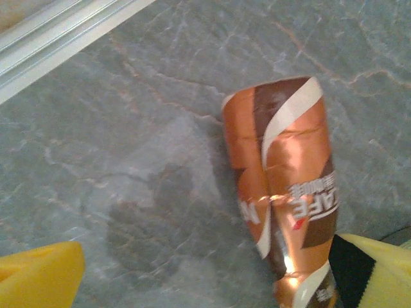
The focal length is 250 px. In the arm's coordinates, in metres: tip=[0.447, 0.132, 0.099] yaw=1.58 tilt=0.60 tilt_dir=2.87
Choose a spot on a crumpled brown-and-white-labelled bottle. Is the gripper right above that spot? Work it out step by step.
Crumpled brown-and-white-labelled bottle: pixel (282, 180)
Going straight down, the gripper lands at: (184, 218)
Gap right in the image: about 0.045 m
Gap up in the image: about 0.026 m
Image right, in the arm's axes = (cos(yaw), sin(yaw)) = (cos(1.58), sin(1.58)) = (-0.009, 1.000)
Image up, in the arm's axes = (-sin(yaw), cos(yaw)) = (-1.000, -0.009)
Move = gap right * image right + gap up * image up = 0.045 * (-0.009, 1.000) + 0.026 * (-1.000, -0.009) = (-0.026, 0.045) m
Goal = tip + move = (0.447, 0.132) + (-0.026, 0.045) = (0.421, 0.177) m
Distance to move = sqrt((-0.026)^2 + 0.045^2) = 0.052 m
Lined up (within 0.02 m)? 0.052 >= 0.02, so no
